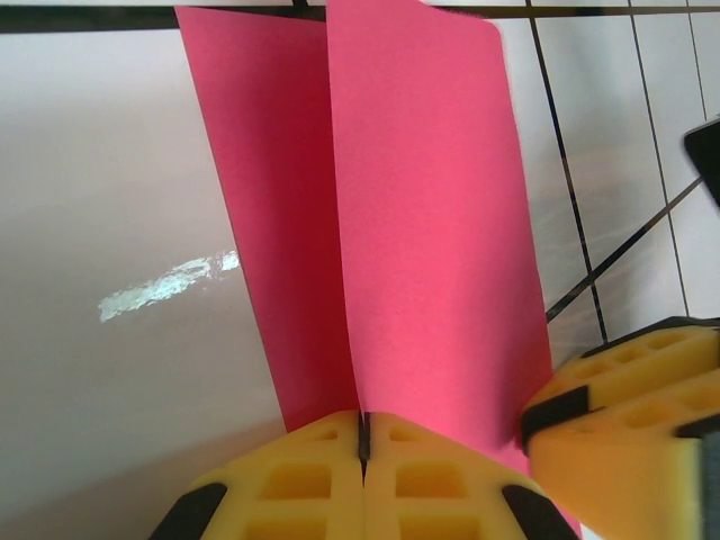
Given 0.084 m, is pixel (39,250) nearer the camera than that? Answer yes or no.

yes

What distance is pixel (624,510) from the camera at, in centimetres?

10.0 cm.

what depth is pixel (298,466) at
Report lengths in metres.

It's 0.071 m away.

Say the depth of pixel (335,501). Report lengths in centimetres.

It's 6.0 cm away.

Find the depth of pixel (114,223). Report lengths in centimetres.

About 7.1 cm.

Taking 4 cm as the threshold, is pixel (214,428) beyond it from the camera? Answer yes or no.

yes

